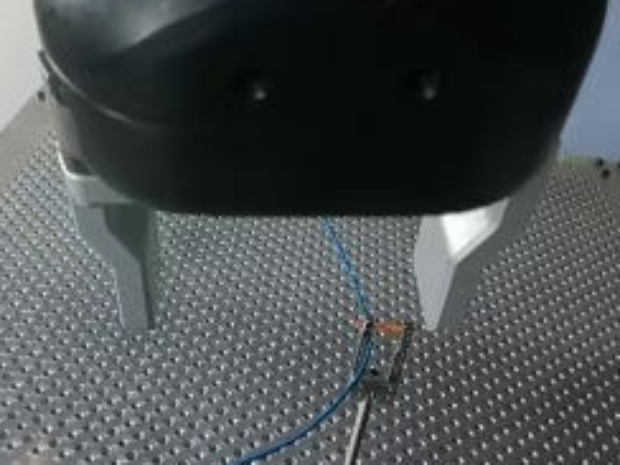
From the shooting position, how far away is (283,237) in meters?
0.845

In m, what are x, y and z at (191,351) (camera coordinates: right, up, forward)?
(-0.104, -0.105, 0.670)

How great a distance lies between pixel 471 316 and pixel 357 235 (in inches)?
6.38

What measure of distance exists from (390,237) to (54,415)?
430mm

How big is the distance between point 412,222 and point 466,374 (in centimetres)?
25.1

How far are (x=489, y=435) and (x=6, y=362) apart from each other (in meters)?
0.405

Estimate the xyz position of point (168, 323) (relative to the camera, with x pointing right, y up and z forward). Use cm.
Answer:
(-12.9, -8.4, 69.8)

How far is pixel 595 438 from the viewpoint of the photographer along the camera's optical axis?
0.656 metres

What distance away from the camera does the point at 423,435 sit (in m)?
0.628

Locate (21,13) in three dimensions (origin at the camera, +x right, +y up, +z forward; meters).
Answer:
(-0.564, 0.429, 1.495)

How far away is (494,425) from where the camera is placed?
2.135 feet

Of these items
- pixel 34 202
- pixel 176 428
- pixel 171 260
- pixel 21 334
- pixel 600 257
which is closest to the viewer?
pixel 176 428

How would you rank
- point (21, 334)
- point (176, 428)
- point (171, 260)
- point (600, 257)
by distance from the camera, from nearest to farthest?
point (176, 428)
point (21, 334)
point (171, 260)
point (600, 257)

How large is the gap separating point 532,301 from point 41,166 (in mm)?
572

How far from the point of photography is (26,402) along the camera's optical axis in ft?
1.941

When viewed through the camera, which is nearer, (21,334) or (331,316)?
(21,334)

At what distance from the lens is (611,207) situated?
1002 millimetres

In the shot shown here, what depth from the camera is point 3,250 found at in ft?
2.477

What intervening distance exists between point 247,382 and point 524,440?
9.06 inches

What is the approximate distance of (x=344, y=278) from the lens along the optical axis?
0.796 metres

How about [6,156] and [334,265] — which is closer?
[334,265]

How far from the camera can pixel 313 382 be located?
662mm

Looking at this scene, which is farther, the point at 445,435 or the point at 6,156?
the point at 6,156
